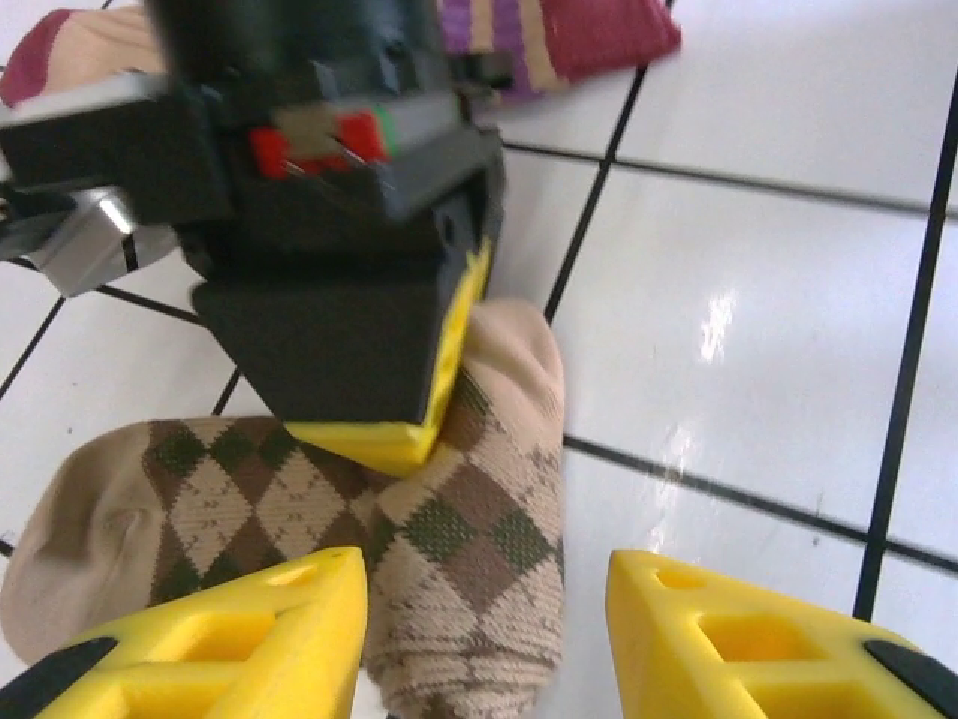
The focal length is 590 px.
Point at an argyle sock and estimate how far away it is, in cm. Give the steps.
Pixel: (464, 550)
Opposite edges: (376, 508), (561, 511)
Apparent size = sqrt((561 - 376)**2 + (511 - 508)**2) = 185 px
Physical size ~ 4.5 cm
Distance = focal length * physical size / apparent size = 590 * 4.5 / 185 = 14.4 cm
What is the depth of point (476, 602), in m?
0.128
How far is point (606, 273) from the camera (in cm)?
19.2
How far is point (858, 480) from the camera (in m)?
0.153
